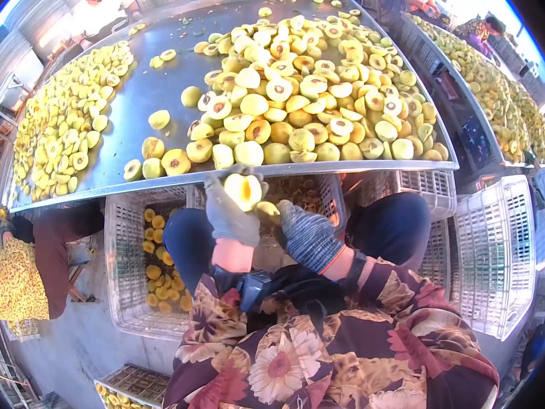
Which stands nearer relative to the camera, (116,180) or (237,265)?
(237,265)

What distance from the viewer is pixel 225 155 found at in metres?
0.430

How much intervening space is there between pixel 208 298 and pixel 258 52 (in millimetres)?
594

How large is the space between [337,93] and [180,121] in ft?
1.405

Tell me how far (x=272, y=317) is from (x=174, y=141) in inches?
18.81

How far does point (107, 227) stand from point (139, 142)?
0.330m

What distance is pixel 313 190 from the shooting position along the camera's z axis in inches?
31.32

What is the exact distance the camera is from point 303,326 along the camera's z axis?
0.788ft

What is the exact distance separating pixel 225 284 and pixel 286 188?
595mm

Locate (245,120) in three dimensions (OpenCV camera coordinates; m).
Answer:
(-0.060, -0.190, 0.446)

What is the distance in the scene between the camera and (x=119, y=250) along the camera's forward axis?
604mm

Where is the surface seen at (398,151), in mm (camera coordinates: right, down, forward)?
(314, -130, 439)

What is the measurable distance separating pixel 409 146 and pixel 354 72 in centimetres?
25.1

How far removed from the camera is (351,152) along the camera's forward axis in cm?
44.9

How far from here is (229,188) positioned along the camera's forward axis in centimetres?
32.0

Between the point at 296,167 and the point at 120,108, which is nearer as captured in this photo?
the point at 296,167

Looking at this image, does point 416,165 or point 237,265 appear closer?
point 237,265

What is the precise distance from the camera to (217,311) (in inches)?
11.01

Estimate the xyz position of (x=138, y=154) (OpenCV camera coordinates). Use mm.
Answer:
(-372, -142, 490)

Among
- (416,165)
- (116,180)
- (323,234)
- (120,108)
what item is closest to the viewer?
(323,234)

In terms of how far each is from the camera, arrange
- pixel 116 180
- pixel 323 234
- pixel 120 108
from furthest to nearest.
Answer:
pixel 120 108 → pixel 116 180 → pixel 323 234

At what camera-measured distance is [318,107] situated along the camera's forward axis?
0.449 metres

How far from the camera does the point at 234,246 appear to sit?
0.293 m
